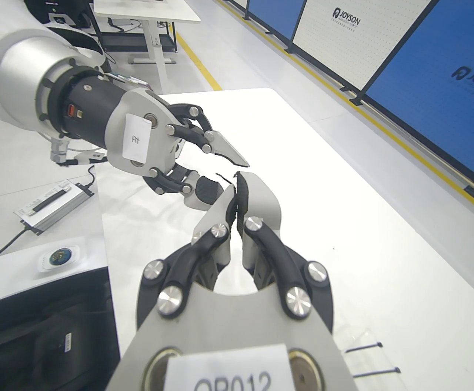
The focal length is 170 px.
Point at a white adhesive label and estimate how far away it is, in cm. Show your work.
Location: (137, 132)
Endpoints: (133, 160), (139, 116)
Apparent size = √((139 − 133)² + (160 − 116)²) = 44 px
Actual size ≈ 3.8 cm
Depth = focal length × actual size / apparent size = 170 × 3.8 / 44 = 14.7 cm
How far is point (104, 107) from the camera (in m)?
0.128
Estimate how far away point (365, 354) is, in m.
0.245
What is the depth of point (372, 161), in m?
1.468
